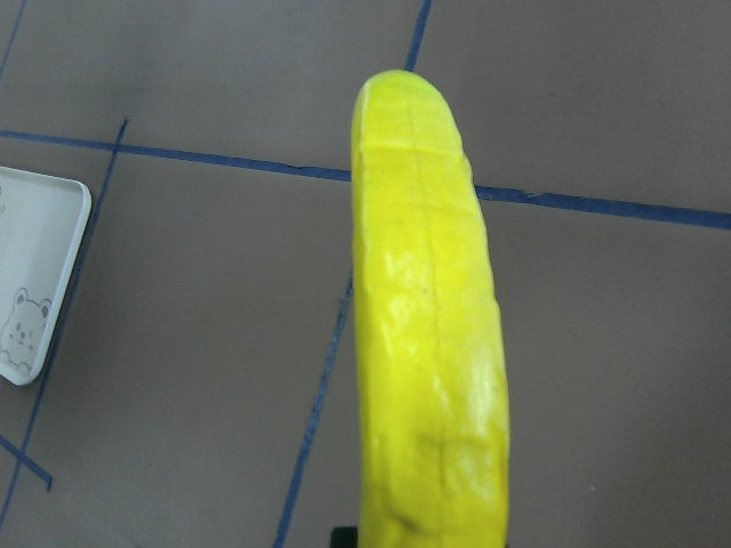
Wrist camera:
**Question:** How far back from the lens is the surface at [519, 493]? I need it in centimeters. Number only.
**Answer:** 34.9

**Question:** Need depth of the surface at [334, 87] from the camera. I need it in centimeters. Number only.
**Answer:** 50.1

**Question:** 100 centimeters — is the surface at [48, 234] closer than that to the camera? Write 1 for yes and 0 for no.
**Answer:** 1

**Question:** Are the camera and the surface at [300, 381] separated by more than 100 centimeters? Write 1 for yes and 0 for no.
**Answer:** 0

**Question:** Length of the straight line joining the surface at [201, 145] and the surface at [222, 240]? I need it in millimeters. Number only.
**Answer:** 122

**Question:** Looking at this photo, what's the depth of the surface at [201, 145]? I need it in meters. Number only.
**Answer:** 0.585

